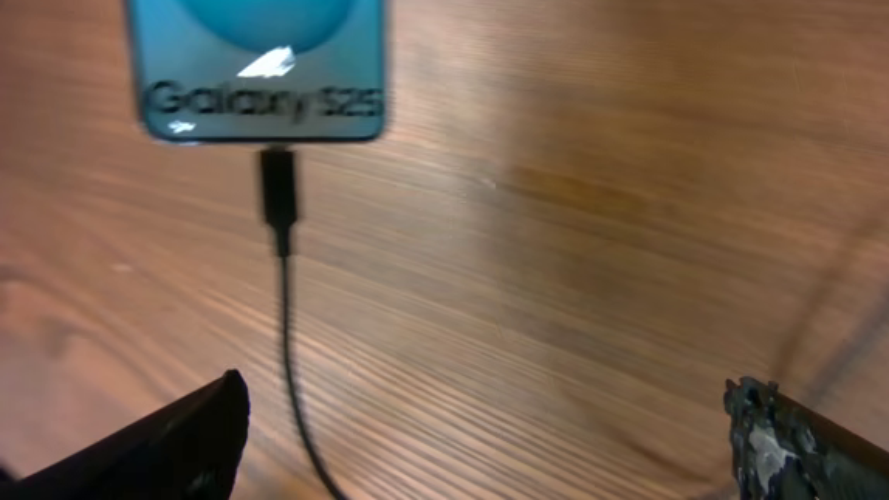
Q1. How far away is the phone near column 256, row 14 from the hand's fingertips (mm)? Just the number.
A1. 124

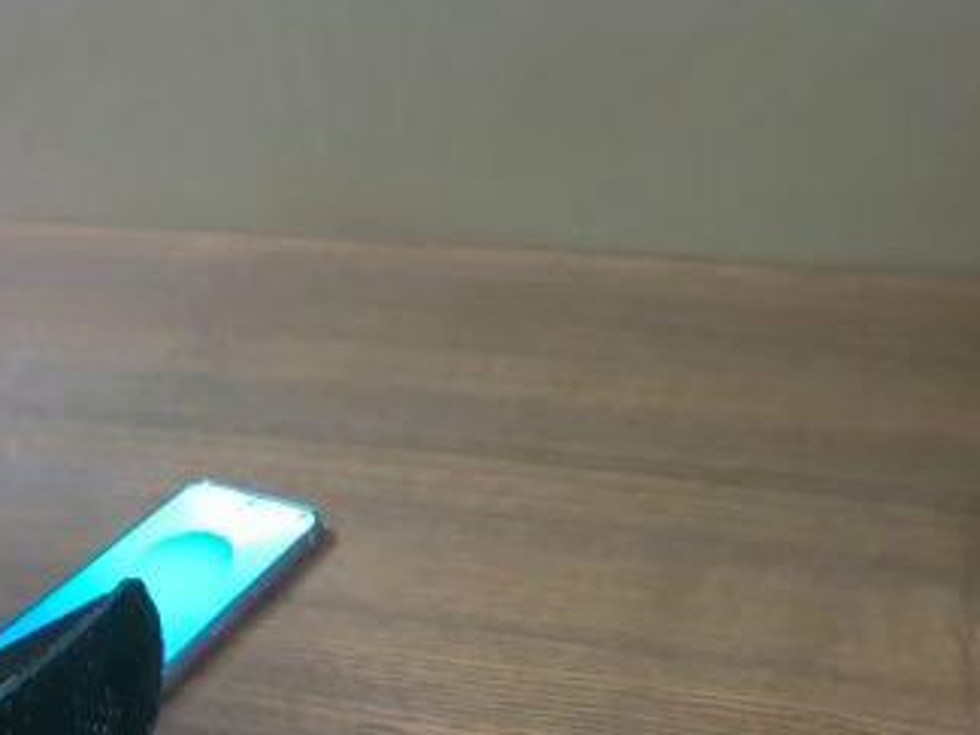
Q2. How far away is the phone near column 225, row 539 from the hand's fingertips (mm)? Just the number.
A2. 330

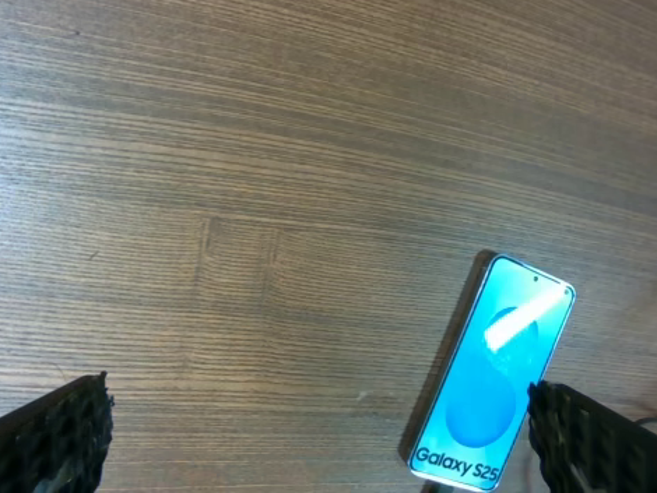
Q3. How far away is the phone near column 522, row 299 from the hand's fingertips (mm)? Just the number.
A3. 228

